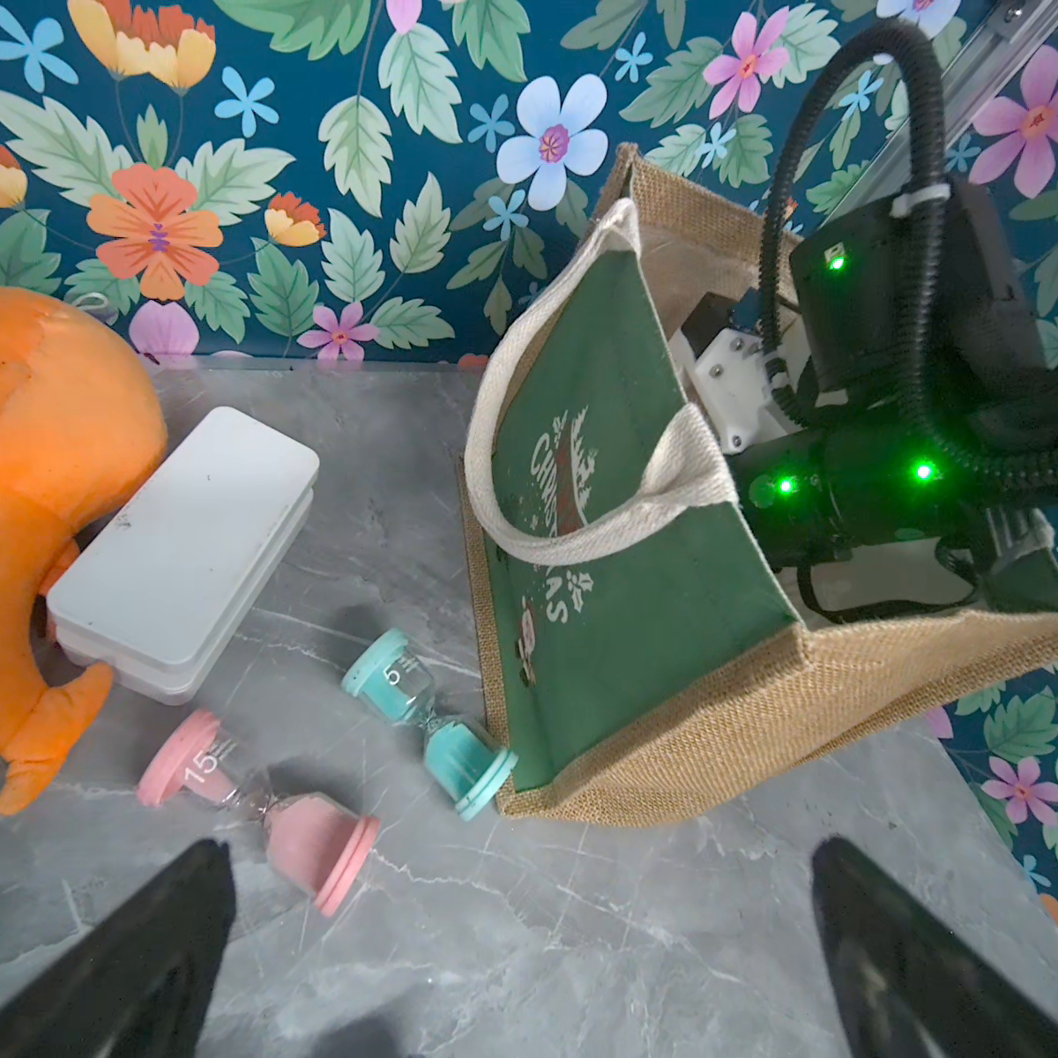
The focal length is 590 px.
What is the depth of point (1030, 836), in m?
0.560
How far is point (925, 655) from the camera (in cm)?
23.9
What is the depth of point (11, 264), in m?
0.341
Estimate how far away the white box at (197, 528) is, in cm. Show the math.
Actual size ≈ 13.9 cm
Opposite edges: (109, 664), (265, 425)
Apparent size = sqrt((265 - 109)^2 + (664 - 425)^2) = 285 px
Distance from the camera = focal length * actual size / apparent size = 590 * 13.9 / 285 = 28.8 cm
